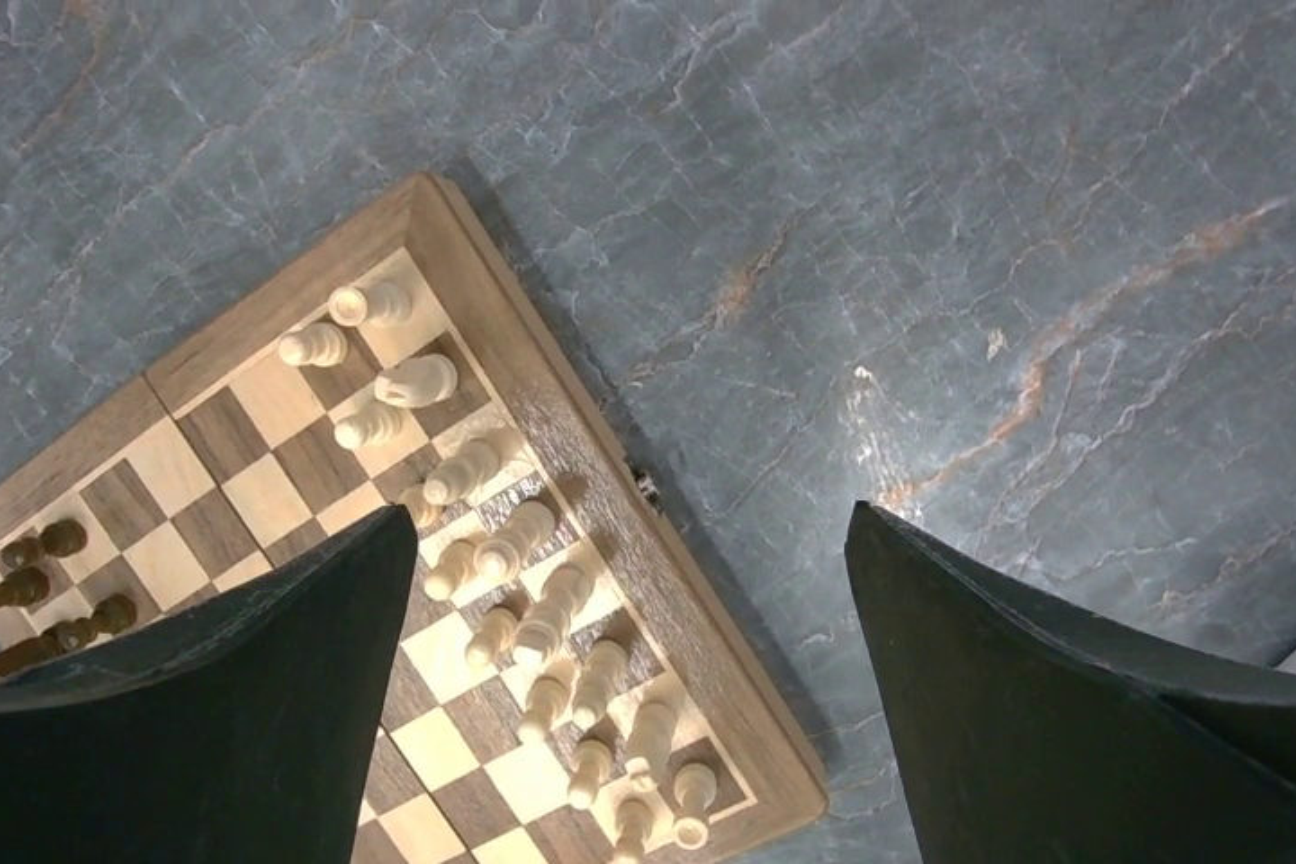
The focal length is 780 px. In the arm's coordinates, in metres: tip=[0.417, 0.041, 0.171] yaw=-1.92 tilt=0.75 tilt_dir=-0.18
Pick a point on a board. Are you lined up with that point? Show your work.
Board: at (206, 477)
Going straight down, the gripper lands at: (697, 419)
Offset right in the picture ≈ -0.196 m
Offset up in the picture ≈ -0.021 m
Picture right, in the arm's axes = (cos(yaw), sin(yaw)) = (cos(-1.92), sin(-1.92)) = (-0.342, -0.940)
Picture up, in the arm's axes = (-sin(yaw), cos(yaw)) = (0.940, -0.342)
Move = offset right · picture right + offset up · picture up = -0.196 · (-0.342, -0.940) + (-0.021) · (0.940, -0.342) = (0.047, 0.191) m
Goal = tip + move = (0.417, 0.041) + (0.047, 0.191) = (0.464, 0.232) m
Length of the move = √(0.047² + 0.191²) = 0.197 m
Lined up (within 0.02 m)? 0.197 ≥ 0.02, so no
